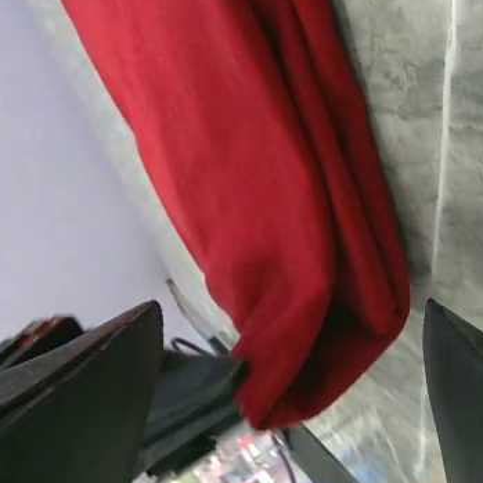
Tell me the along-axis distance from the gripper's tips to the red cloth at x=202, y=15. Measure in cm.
around 7.4 cm
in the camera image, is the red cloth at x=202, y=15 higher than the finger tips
yes
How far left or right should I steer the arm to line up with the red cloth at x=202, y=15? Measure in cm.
left by 2.7 cm
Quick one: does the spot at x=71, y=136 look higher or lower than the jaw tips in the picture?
higher
